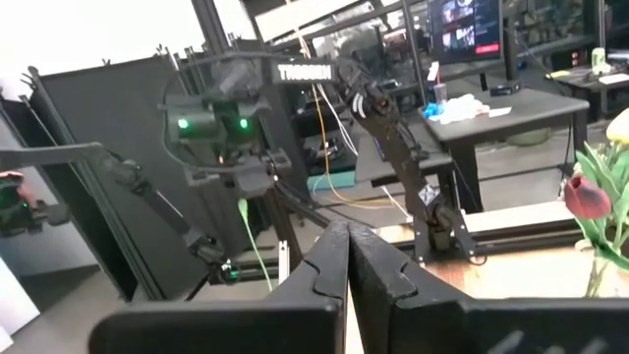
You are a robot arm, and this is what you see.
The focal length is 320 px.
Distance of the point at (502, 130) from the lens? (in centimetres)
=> ~104.2 cm.
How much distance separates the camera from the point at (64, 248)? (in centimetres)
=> ~323.1 cm.
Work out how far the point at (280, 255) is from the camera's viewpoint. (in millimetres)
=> ~785 mm.
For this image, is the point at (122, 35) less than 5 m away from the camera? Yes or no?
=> Yes.
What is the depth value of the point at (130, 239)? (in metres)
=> ~2.170 m.
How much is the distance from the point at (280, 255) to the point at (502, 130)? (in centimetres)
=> ~82.1 cm.
